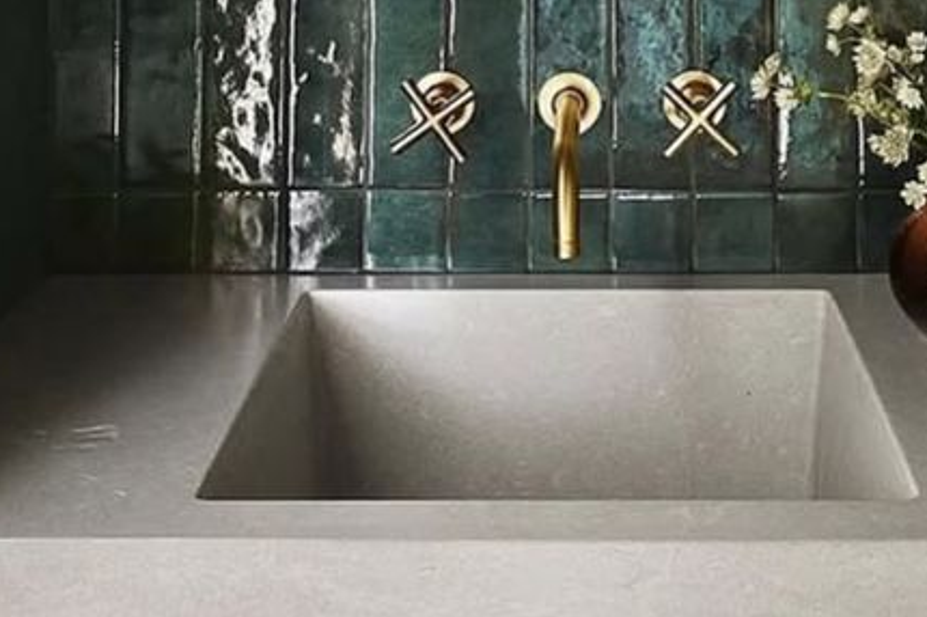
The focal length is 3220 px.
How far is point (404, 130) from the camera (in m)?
2.709
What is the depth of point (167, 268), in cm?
272.6
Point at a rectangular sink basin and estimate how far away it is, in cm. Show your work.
Position in the image: (561, 404)
Edge pixels: (244, 404), (880, 404)
Apparent span = 880 − 244 = 636 px
Real span ≈ 51.7 cm
Depth = focal length × real span / apparent span = 3220 × 51.7 / 636 = 261.8 cm
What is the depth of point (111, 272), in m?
2.727
